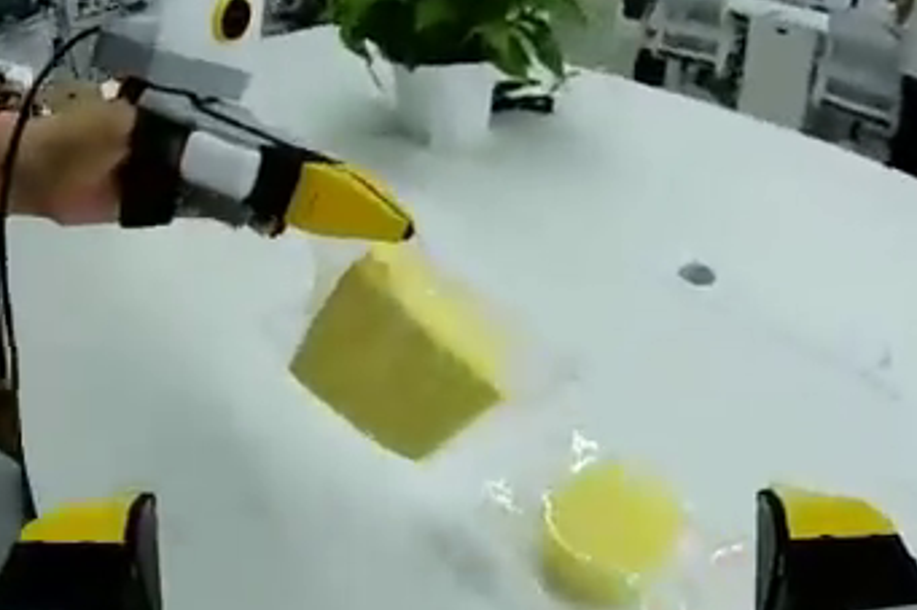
What would you say the width of the yellow silicone block at (402, 356) is?
A) 0.083m
B) 0.055m
C) 0.037m
D) 0.125m
A) 0.083m

Please give distance of the potted plant at (455, 6) from the yellow silicone block at (402, 356).
A) 0.313m
B) 0.587m
C) 2.064m
D) 1.101m
B) 0.587m

